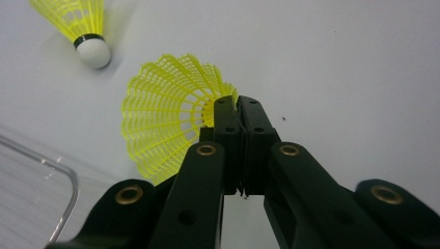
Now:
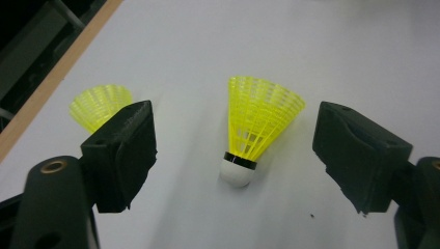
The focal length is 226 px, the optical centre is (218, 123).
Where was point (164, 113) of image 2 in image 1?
[141, 19]
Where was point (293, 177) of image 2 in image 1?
[271, 86]
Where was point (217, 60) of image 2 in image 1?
out of view
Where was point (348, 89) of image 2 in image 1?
[333, 12]
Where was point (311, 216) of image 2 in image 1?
[284, 119]
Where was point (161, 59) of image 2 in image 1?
out of view
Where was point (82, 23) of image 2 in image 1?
out of view
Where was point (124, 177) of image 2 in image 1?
on the gripper
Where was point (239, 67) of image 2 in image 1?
out of view
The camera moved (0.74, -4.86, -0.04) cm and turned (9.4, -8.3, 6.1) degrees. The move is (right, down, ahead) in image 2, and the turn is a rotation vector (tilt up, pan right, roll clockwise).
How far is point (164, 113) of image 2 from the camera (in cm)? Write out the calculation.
Match in image 1: (141, 19)
Lens distortion: small
With the camera's turn undone = (141, 19) rotated by (-9.4, 8.3, -6.1) degrees = (172, 70)
Parallax in y = 70 − 113 = -43 px
Pixels from centre = 70 − 123 = -53 px
Depth = (focal length × move down − pixels from centre × move ahead) ÷ parallax = (226 × (-4.86) − (-53) × (-0.04)) ÷ (-43) = (-1098.36 − 2.12) ÷ (-43) = -1100.48 ÷ (-43) = 25.6 cm
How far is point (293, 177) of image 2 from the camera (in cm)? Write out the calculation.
Match in image 1: (271, 86)
Lens distortion: small
With the camera's turn undone = (271, 86) rotated by (-9.4, 8.3, -6.1) degrees = (303, 115)
Parallax in y = 115 − 177 = -62 px
Pixels from centre = 115 − 123 = -8 px
Depth = (focal length × move down − pixels from centre × move ahead) ÷ parallax = (226 × (-4.86) − (-8) × (-0.04)) ÷ (-62) = (-1098.36 − 0.32) ÷ (-62) = -1098.68 ÷ (-62) = 17.7 cm
